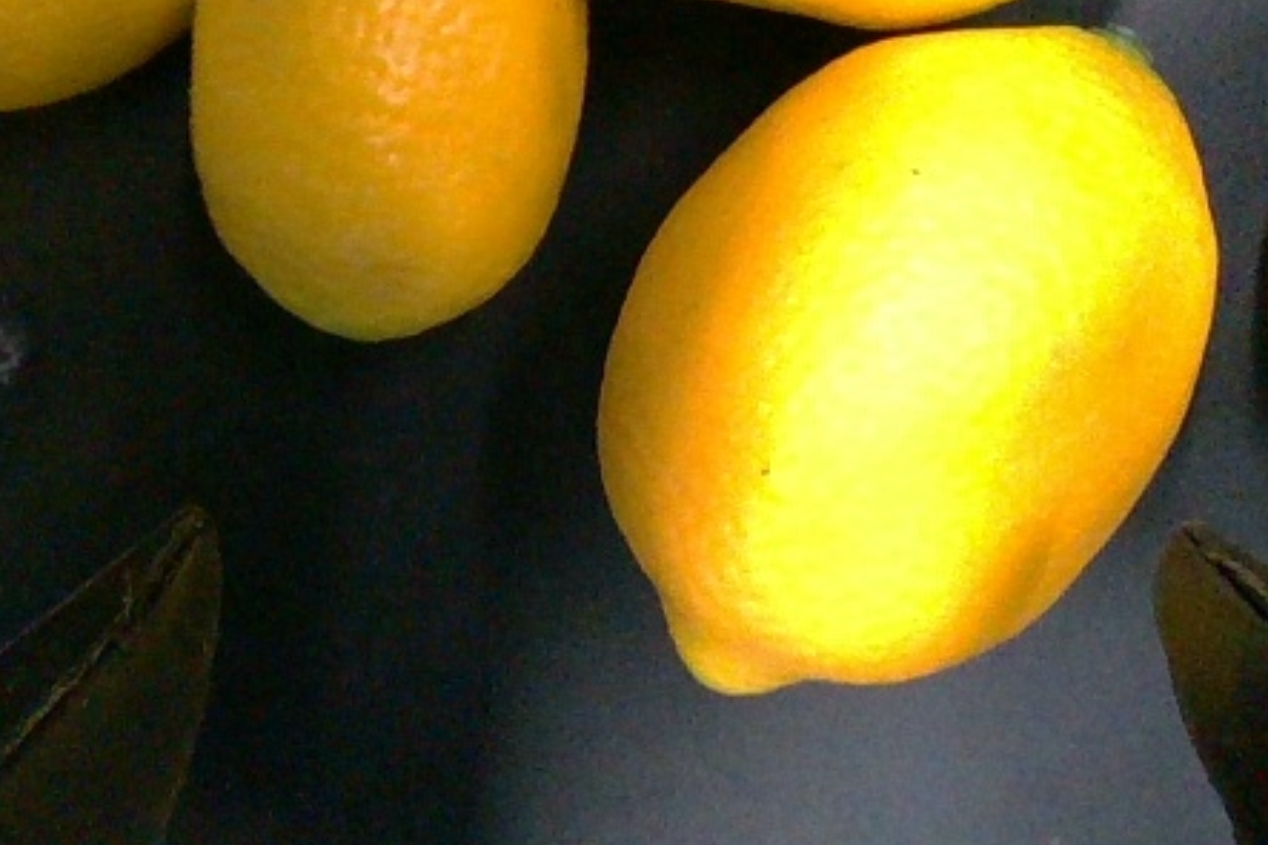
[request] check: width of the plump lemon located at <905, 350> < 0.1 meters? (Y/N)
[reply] Y.
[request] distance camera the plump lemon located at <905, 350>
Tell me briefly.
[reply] 0.116 meters.
